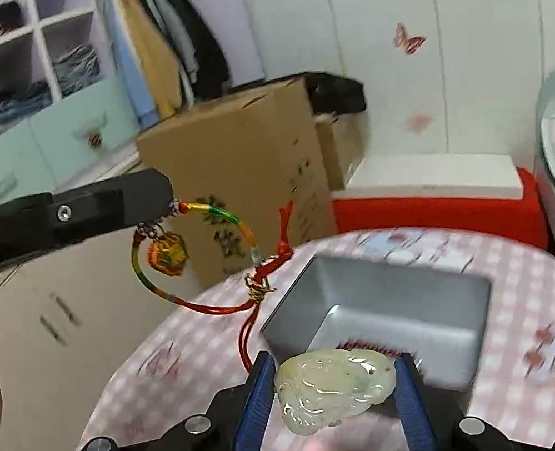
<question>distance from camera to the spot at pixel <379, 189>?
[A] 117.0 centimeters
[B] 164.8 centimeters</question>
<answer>A</answer>
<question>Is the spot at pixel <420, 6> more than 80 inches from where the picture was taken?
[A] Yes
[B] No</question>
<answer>B</answer>
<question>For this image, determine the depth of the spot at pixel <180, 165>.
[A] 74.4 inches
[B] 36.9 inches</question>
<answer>B</answer>
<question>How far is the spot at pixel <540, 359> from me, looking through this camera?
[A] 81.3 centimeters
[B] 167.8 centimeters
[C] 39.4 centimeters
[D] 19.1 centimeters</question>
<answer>D</answer>
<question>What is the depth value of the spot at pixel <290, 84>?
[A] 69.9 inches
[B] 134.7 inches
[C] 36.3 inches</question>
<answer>C</answer>
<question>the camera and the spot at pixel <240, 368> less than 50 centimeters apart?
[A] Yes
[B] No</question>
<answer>A</answer>
